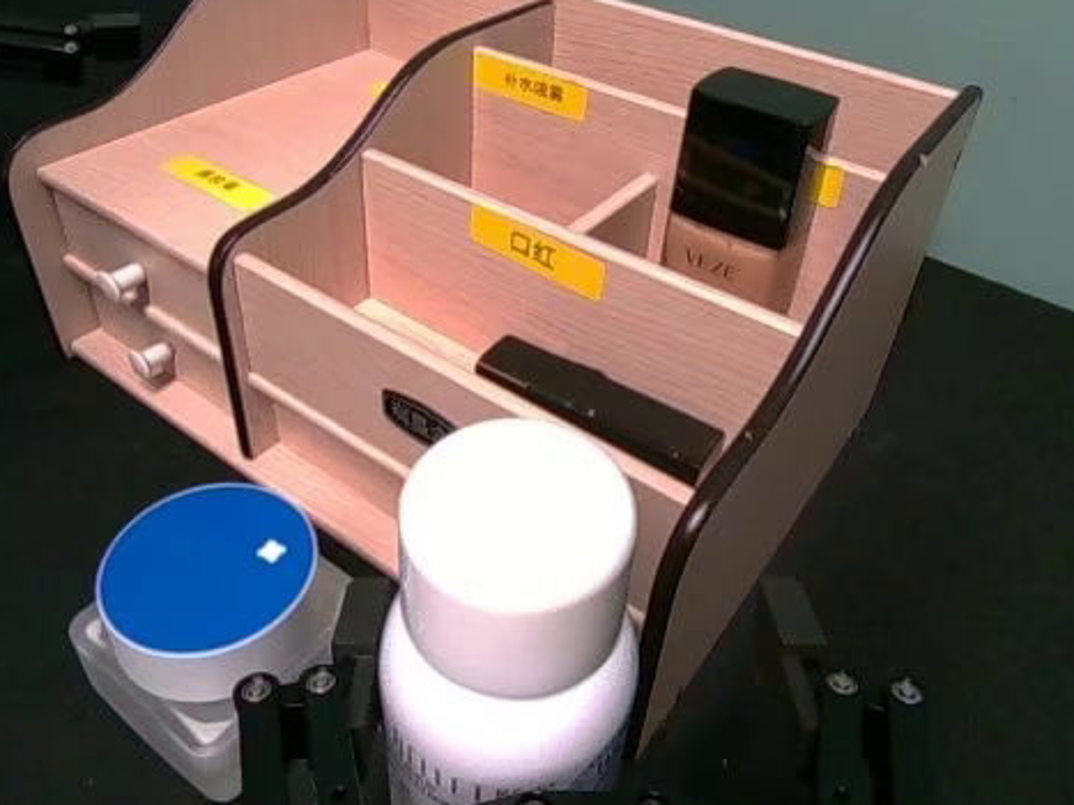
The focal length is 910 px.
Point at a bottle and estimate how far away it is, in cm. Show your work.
Location: (755, 139)
Edges: (678, 171), (812, 202)
Apparent span = sqrt((812 - 678)^2 + (202 - 171)^2) = 138 px
True span ≈ 4.0 cm
Distance from the camera = focal length * true span / apparent span = 910 * 4.0 / 138 = 26.4 cm
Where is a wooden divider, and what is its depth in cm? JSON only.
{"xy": [672, 339], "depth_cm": 25.8}
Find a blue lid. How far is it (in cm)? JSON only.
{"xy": [212, 564], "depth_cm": 22.6}
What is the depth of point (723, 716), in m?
0.260
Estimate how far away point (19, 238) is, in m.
0.337
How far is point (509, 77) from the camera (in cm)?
32.8
